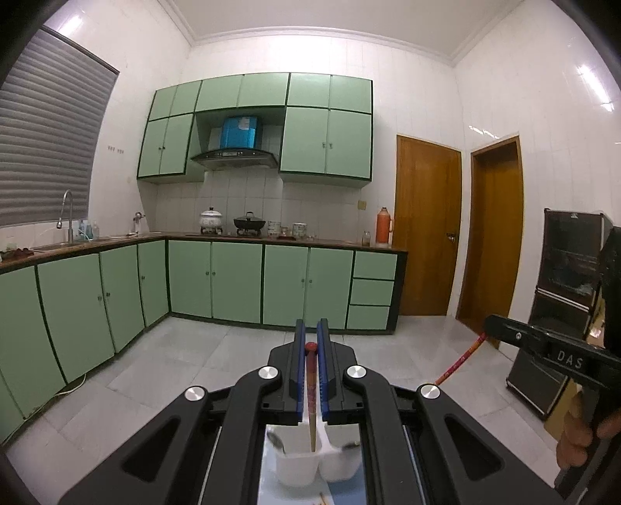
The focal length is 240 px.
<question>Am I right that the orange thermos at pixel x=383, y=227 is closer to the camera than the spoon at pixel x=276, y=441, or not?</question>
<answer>No.</answer>
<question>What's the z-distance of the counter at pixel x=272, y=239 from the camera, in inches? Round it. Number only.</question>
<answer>76</answer>
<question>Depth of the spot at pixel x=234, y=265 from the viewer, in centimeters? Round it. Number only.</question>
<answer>193</answer>
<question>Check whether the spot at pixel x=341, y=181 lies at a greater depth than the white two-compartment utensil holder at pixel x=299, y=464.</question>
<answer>Yes.</answer>
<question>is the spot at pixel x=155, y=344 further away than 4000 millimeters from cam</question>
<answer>No.</answer>
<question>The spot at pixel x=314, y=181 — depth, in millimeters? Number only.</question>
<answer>2220</answer>
